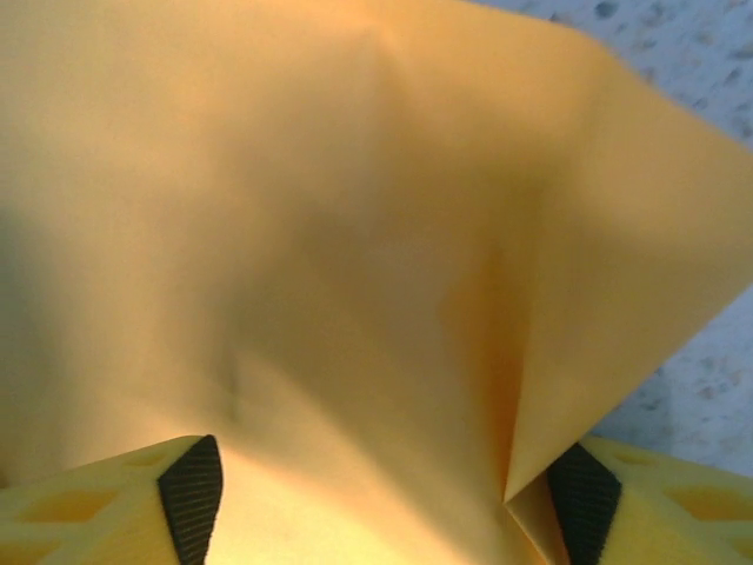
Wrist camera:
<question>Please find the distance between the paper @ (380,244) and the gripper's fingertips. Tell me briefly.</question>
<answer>Estimated at 4 cm.</answer>
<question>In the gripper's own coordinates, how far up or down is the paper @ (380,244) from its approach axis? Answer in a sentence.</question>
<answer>Shift 4 cm up.</answer>
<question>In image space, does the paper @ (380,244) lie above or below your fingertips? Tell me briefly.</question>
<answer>In the image, the paper @ (380,244) is above the fingertips.</answer>
